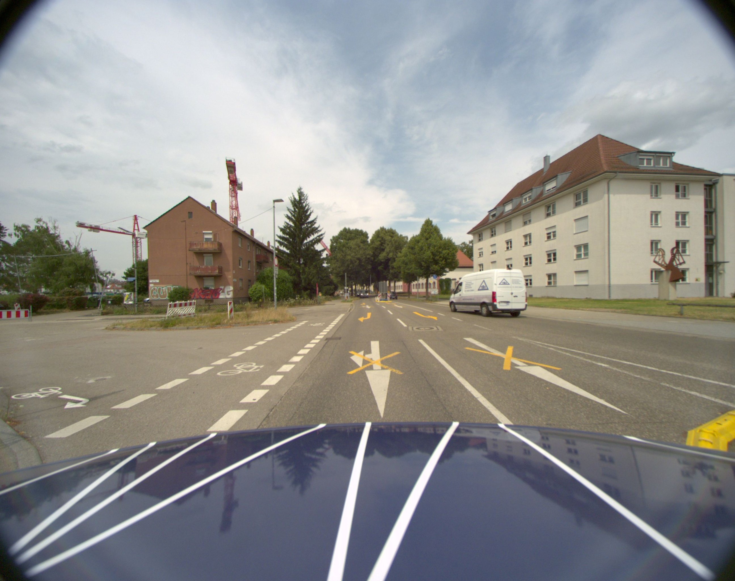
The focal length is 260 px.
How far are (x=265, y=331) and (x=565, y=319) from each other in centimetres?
1518

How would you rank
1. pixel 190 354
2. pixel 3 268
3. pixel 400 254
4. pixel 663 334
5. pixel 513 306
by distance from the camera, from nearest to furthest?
pixel 190 354 < pixel 663 334 < pixel 513 306 < pixel 400 254 < pixel 3 268

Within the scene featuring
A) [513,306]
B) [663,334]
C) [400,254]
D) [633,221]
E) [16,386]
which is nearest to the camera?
[16,386]

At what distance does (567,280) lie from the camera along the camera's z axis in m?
28.0

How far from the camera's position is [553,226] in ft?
97.5

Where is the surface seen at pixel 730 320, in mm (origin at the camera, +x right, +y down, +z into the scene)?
(15006, 1108, 10726)

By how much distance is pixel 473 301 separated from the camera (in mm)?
15401

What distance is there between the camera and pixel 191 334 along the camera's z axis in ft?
38.1

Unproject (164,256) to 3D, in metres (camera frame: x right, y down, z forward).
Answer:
(-23.89, -4.33, 30.17)

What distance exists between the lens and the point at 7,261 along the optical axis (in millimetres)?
57576

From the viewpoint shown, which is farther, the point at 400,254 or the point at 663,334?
the point at 400,254

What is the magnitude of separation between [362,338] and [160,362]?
588 centimetres

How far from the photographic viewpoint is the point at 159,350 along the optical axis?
840 cm

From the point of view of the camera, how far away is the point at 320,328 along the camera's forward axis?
12.2 m

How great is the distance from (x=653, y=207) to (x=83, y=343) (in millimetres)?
42019

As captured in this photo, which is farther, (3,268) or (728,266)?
(3,268)

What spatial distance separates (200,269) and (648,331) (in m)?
36.1

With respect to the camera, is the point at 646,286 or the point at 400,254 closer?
the point at 646,286

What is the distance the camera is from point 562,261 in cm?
2862

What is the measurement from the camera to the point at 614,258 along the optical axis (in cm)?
2392

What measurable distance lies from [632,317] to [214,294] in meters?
36.4

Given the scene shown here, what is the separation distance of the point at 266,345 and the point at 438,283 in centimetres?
5966

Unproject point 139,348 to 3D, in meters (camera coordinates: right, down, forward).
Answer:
(-7.92, 1.90, 8.92)
